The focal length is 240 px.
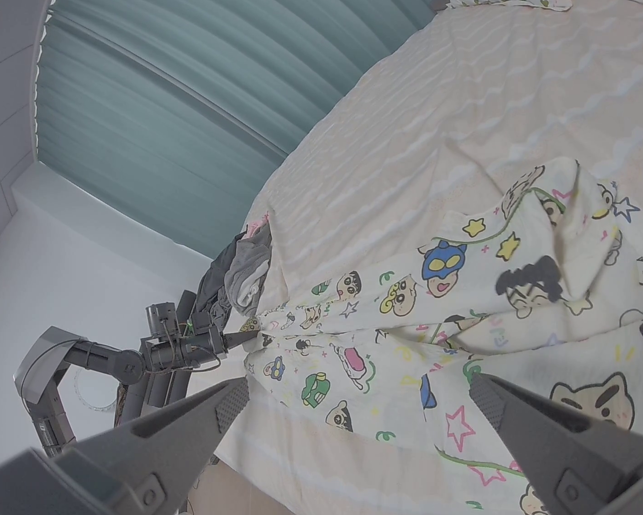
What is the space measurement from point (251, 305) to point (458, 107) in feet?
2.042

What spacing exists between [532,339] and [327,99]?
5.324ft

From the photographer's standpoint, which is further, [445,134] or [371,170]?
[371,170]

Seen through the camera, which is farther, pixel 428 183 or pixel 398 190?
pixel 398 190

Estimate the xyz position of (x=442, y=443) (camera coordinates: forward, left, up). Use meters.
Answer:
(0.117, -0.076, -0.123)

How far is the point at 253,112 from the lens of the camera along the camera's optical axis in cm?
143.3

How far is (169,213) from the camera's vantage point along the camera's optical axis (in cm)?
216.7

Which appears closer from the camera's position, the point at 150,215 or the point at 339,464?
the point at 339,464

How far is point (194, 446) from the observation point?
0.057 m

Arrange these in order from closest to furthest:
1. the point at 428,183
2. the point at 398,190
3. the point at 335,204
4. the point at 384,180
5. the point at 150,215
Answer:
the point at 428,183
the point at 398,190
the point at 384,180
the point at 335,204
the point at 150,215

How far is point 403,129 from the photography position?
1.336 ft

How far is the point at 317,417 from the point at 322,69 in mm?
1618

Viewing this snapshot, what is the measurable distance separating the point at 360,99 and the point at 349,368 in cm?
90.8

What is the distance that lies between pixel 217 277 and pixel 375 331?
2.728ft

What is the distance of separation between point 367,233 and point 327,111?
55.24 inches

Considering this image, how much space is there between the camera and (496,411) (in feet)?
0.199

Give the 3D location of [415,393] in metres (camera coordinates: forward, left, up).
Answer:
(0.162, -0.073, -0.109)

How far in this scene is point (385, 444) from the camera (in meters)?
0.174

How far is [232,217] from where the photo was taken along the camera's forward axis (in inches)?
86.82

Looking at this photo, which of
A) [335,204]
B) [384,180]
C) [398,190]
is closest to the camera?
[398,190]

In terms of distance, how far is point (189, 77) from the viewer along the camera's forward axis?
123.8cm

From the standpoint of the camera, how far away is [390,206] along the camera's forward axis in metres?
0.328

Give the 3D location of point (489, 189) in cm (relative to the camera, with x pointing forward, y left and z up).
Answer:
(19.9, -16.9, 7.1)
